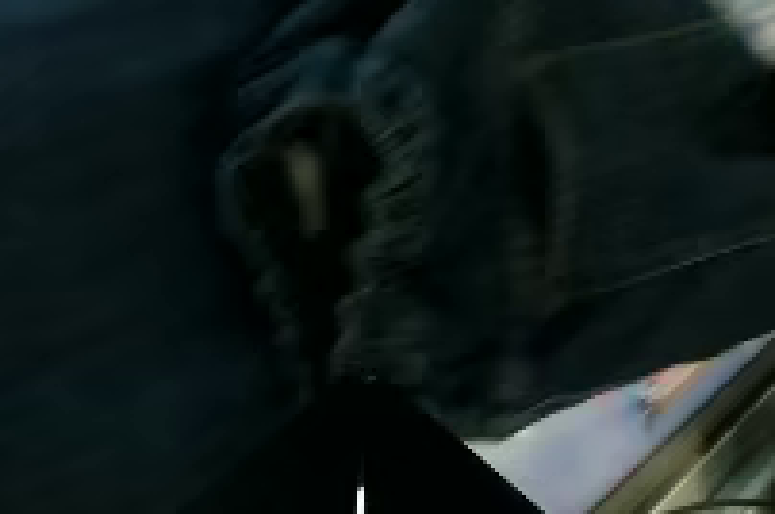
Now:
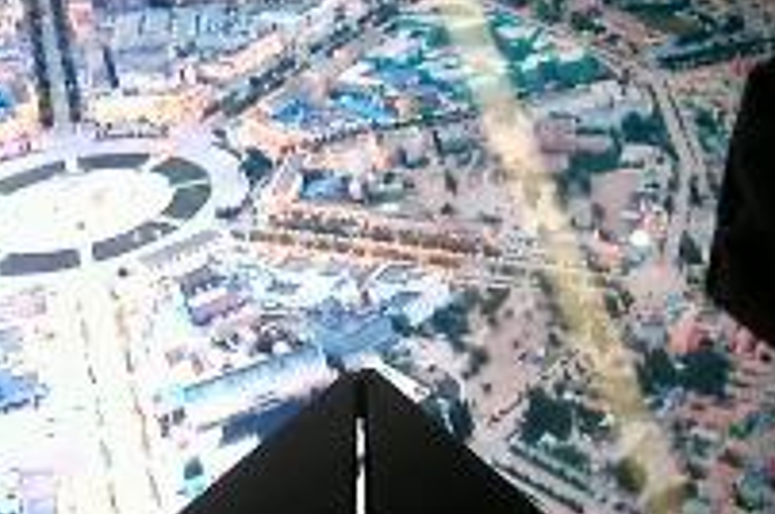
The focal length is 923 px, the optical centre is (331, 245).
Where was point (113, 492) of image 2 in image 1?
out of view
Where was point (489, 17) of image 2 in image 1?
out of view
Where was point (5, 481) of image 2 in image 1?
out of view
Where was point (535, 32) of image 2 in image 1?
out of view
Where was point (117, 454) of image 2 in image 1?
out of view
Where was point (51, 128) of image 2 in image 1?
out of view
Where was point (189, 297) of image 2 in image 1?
out of view
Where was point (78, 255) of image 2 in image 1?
out of view
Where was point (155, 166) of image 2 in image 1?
out of view
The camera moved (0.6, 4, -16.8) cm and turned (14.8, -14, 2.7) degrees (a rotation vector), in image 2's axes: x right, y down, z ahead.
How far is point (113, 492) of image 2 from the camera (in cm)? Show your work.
Match in image 1: out of view, so can't triangulate
Depth by eye ≈ 48.6 cm
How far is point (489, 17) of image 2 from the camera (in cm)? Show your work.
Match in image 1: out of view, so can't triangulate
Depth by eye ≈ 68.5 cm
